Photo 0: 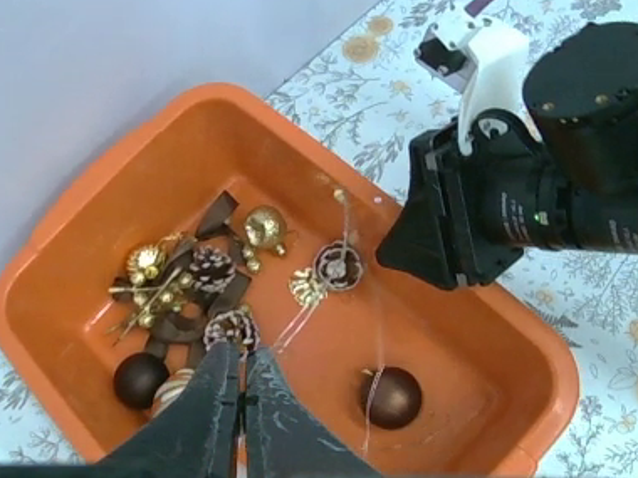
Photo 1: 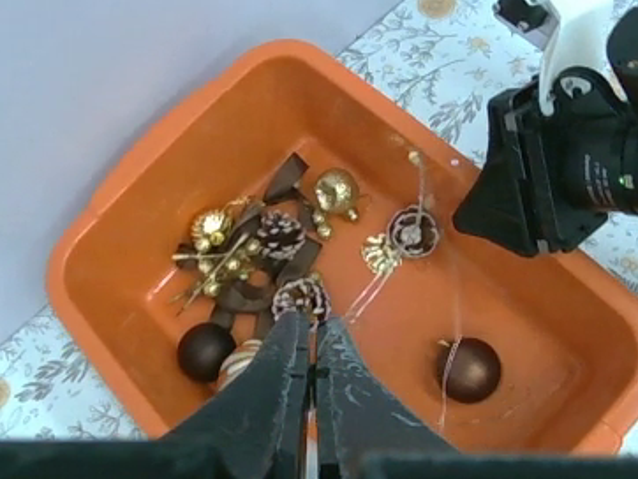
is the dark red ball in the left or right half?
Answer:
Left.
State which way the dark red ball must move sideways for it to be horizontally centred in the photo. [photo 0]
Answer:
Right.
